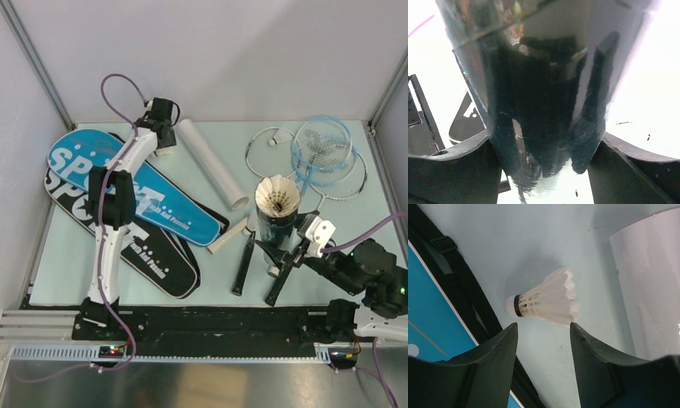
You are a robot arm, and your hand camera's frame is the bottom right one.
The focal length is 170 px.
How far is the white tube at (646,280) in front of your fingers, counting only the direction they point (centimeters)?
3.5 centimeters from the fingertips.
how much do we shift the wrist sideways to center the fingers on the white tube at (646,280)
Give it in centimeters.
Close to 9.6 centimeters right.
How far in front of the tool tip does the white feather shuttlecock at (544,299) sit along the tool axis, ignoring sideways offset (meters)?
0.034 meters forward.
